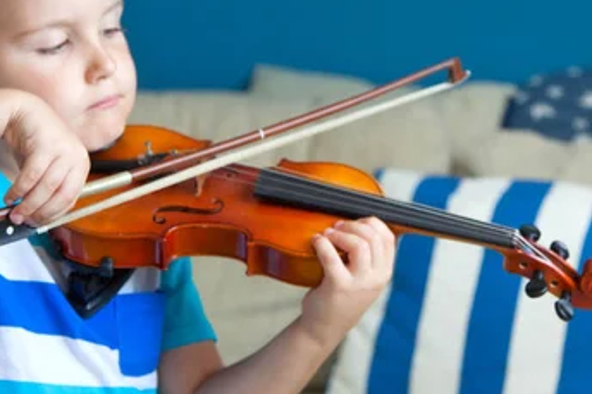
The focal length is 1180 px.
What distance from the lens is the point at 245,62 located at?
2.54 meters

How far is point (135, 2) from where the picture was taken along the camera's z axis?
8.42 feet

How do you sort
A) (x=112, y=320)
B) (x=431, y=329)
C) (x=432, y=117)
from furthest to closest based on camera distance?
(x=432, y=117) > (x=431, y=329) > (x=112, y=320)

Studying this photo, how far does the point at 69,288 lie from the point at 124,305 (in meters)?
0.05

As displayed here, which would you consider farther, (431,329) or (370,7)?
(370,7)

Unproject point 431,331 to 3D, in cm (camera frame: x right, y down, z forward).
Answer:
(20, 19, 173)

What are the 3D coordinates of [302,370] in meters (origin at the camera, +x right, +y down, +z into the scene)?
(0.01, 0.15, 1.03)

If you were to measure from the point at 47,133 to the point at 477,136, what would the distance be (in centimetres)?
140

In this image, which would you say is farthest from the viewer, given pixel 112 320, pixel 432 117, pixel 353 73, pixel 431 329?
pixel 353 73

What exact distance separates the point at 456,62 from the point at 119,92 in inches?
15.7

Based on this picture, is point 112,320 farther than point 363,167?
No

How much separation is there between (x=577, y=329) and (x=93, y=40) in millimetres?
950

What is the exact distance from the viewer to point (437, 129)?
81.1 inches

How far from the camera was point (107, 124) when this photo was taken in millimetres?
976

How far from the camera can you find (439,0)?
93.2 inches

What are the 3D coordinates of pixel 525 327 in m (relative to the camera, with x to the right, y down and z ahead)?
(0.32, 0.18, 1.68)

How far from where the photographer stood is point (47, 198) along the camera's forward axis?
2.59 feet

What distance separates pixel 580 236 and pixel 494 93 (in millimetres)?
581

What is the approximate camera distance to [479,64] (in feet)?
7.78

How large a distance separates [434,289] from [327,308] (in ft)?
2.58

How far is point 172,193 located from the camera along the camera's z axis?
3.59 feet

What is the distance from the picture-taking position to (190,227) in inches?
41.9
